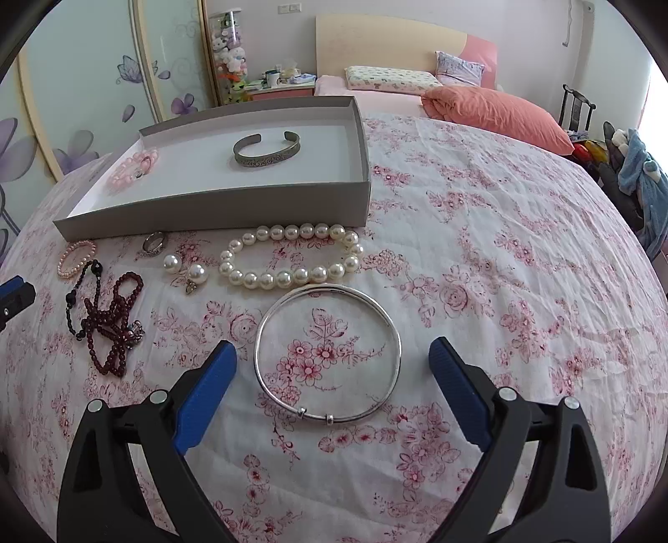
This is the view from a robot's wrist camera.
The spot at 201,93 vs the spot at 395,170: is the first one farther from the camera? Yes
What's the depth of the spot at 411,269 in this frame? 14.5 centimetres
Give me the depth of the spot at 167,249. 15.8 centimetres
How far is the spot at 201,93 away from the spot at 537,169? 215.6 centimetres
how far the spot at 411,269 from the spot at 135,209 19.5 centimetres
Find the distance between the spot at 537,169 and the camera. 24.1 centimetres
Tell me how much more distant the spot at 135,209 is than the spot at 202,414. 7.2 centimetres
